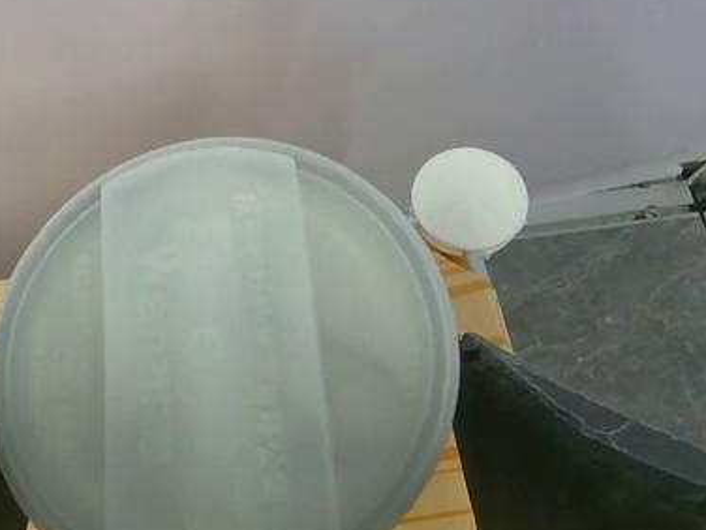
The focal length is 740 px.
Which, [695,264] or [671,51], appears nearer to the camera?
[671,51]

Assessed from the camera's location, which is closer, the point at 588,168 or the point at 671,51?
the point at 671,51

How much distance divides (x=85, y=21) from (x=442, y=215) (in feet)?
0.650

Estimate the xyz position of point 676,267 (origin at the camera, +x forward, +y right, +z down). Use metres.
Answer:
(0.601, 0.248, 0.002)

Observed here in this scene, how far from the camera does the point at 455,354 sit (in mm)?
113

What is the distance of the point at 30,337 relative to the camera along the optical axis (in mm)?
102

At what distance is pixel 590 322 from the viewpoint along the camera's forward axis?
57.7 cm

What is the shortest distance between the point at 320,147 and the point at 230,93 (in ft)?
0.291

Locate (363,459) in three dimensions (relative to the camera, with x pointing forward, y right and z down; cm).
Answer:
(10.4, 0.1, 2.7)

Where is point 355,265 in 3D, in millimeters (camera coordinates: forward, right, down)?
(112, 0, 0)

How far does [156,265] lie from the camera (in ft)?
0.343

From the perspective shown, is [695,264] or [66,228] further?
[695,264]

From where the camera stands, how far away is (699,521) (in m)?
0.070

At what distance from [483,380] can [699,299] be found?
0.518 metres

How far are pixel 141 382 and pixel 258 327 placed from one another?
0.059 ft

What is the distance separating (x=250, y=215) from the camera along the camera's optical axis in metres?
0.109

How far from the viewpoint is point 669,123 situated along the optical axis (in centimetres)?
55.9

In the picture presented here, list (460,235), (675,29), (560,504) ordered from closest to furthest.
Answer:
(560,504) < (460,235) < (675,29)

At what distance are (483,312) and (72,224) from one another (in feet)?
0.470

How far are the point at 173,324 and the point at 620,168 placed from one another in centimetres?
56.7

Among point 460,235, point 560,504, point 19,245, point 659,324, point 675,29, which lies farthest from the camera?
point 659,324

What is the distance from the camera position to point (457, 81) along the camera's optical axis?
43.9 cm

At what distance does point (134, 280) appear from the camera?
4.08 inches
